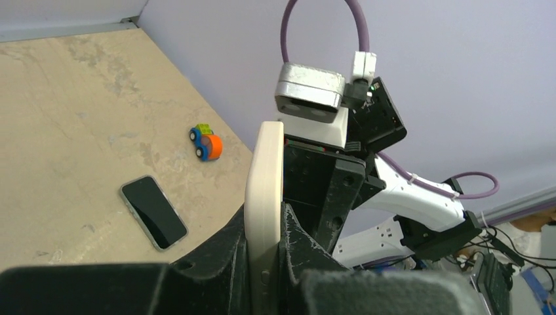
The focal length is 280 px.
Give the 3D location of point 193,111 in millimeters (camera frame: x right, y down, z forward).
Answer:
(-249, -136, 785)

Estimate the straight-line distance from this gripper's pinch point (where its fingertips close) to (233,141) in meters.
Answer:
0.71

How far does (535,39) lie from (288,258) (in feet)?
2.47

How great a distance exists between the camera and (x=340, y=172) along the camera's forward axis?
0.655 ft

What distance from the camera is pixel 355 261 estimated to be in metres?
0.55

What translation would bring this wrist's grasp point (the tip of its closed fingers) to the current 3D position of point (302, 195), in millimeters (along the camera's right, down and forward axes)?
(24, 4, 79)

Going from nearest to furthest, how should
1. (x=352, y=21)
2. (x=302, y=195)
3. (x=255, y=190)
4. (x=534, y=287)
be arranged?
(x=255, y=190) → (x=302, y=195) → (x=352, y=21) → (x=534, y=287)

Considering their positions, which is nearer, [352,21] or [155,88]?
[352,21]

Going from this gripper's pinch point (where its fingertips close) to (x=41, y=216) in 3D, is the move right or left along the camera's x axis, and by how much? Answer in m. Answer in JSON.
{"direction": "left", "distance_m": 0.366}

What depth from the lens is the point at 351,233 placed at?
36.42 inches

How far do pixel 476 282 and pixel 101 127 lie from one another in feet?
3.00

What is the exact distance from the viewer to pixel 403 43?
64.0 cm

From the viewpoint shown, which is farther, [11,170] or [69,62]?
[69,62]

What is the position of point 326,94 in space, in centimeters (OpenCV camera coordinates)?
(2.8, -4.2, 18.1)

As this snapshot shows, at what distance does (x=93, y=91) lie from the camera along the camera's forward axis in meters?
0.60

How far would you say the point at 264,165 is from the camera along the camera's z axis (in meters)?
0.11

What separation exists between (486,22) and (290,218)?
69.6 centimetres

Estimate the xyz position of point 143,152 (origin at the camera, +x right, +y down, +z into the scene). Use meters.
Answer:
(-0.303, -0.016, 0.611)

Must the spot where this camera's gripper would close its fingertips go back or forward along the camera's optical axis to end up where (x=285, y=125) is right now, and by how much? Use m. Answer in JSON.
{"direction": "forward", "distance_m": 0.071}

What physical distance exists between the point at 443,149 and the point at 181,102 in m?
0.70

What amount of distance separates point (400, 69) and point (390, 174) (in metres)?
0.40

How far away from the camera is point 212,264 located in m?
0.07

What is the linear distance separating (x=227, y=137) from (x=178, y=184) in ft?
0.79

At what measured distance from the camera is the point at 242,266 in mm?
71

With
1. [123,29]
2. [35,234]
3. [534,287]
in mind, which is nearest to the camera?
[35,234]

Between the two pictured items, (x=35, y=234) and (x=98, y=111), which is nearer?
(x=35, y=234)

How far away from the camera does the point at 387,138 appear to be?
0.915 feet
